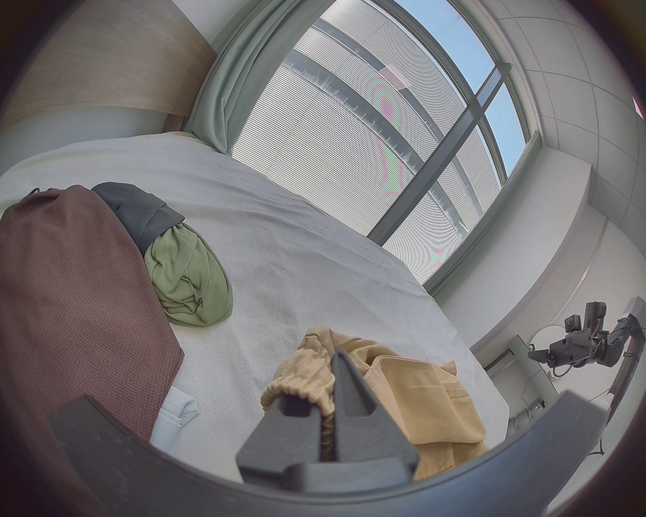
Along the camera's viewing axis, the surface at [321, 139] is 0.967 metres out.
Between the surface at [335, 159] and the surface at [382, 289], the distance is 0.910 metres.
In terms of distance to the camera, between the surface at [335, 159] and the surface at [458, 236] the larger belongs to the surface at [458, 236].
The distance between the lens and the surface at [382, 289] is 0.606 metres.
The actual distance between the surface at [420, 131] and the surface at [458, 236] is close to 1.218 metres.
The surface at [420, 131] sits 1.051 metres from the camera.
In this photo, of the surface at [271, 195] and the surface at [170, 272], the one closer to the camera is the surface at [170, 272].
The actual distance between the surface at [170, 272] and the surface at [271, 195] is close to 0.614 metres.
